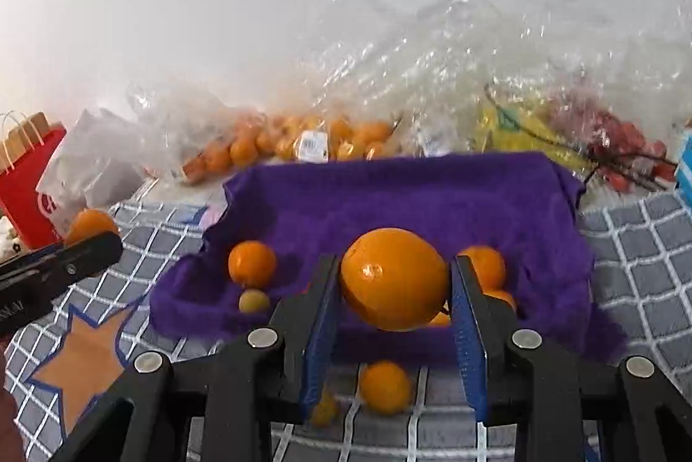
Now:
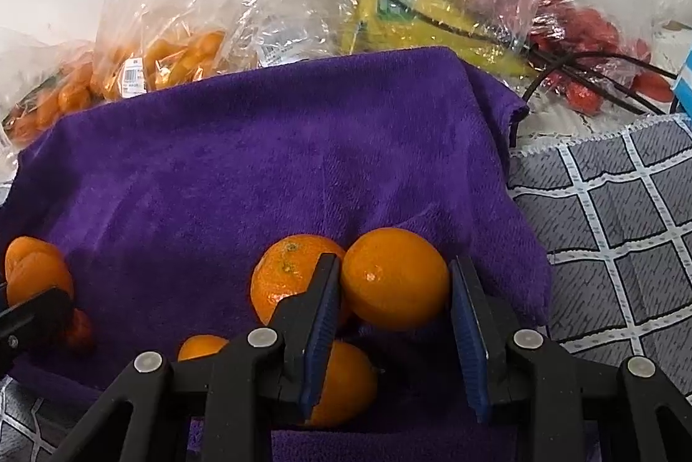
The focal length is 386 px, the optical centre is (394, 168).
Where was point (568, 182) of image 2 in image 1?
[607, 229]
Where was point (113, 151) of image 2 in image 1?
[308, 197]
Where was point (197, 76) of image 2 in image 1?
[372, 153]
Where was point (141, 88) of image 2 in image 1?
[321, 155]
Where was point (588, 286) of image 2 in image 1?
[614, 278]
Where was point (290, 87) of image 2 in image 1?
[447, 169]
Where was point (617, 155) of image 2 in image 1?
[636, 214]
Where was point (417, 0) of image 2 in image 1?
[524, 121]
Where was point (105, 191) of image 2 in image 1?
[306, 223]
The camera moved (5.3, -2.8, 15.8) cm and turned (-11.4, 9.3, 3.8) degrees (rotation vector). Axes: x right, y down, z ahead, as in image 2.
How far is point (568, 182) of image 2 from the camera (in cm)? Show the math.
In image 1: (607, 229)
Lens distortion: too large to triangulate
Estimated depth ~ 18.2 cm
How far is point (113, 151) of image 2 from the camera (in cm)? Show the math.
In image 1: (308, 197)
Lens distortion: too large to triangulate
Estimated depth ~ 23.7 cm
